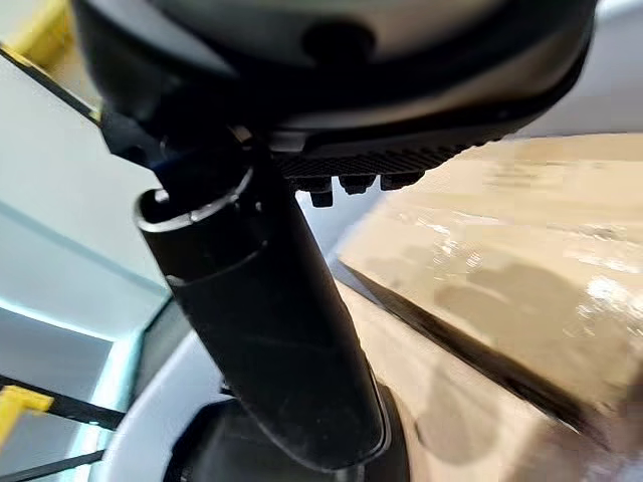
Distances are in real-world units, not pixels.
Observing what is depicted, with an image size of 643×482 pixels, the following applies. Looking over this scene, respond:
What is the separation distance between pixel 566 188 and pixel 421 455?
21.4 centimetres

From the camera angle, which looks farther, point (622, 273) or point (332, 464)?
point (622, 273)

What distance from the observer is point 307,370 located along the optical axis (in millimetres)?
69

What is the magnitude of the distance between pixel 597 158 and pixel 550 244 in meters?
0.080

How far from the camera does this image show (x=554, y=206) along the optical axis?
224 millimetres

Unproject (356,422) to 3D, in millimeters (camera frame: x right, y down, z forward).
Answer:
(9, 45, 79)

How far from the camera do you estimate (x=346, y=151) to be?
0.211 feet

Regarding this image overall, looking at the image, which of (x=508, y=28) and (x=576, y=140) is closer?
(x=508, y=28)

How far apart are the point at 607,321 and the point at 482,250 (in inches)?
3.68

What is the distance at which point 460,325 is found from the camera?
21.3 cm

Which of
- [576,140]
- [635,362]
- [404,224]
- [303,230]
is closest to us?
[303,230]

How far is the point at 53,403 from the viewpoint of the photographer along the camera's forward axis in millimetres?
700

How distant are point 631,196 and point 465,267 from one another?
0.109m

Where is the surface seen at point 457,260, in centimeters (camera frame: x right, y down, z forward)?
(11.5, 0.9, 25.3)

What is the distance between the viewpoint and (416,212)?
32.6 cm

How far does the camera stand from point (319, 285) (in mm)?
65

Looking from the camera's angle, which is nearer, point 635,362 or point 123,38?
point 123,38

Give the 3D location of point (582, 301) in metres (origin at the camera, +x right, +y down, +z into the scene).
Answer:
(0.151, 0.030, 0.174)

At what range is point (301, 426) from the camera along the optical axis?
0.251 ft

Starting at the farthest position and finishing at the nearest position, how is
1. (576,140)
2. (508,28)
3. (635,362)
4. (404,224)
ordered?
(404,224) → (576,140) → (635,362) → (508,28)

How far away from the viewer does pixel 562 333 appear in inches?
6.72

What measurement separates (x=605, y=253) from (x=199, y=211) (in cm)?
23.3
